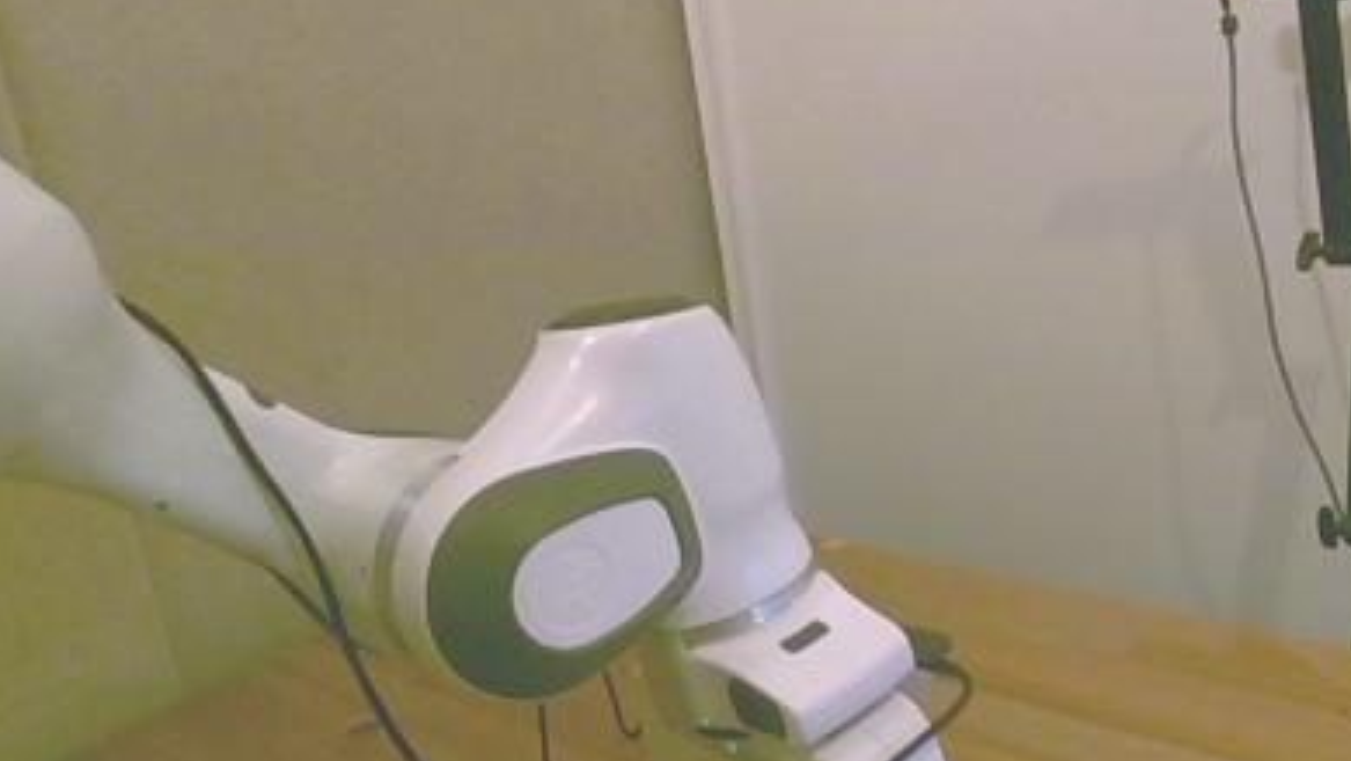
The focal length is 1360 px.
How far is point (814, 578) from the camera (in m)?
0.584
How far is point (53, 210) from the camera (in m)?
0.409
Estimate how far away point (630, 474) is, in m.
0.511
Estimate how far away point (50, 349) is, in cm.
40.6
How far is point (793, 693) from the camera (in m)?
0.530
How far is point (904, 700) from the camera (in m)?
0.551
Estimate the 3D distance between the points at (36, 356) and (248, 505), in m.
0.153
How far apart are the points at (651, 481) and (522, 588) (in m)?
0.063
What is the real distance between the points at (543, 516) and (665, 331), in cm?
9.4
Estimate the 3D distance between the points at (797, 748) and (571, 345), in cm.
18.4
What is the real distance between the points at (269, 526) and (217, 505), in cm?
2.4
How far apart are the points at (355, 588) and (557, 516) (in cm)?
10.5
